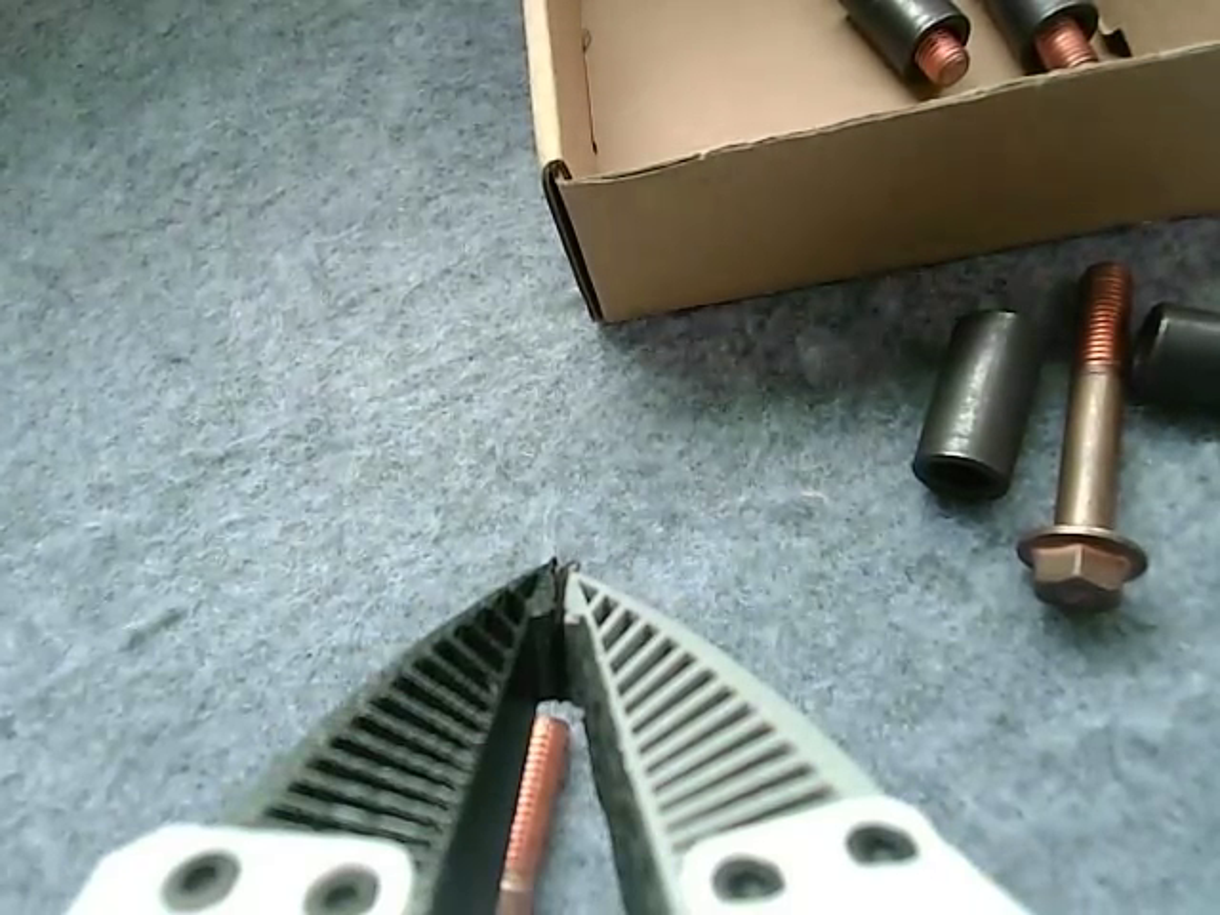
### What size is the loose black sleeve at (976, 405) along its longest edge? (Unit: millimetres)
38 millimetres, roughly.

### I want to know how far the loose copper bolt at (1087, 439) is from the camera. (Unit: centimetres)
Roughly 16.3 centimetres from the viewpoint.

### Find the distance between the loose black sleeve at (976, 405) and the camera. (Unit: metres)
The camera is 0.163 metres from the loose black sleeve at (976, 405).

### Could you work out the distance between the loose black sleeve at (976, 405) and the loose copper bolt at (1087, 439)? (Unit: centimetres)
2.2 centimetres

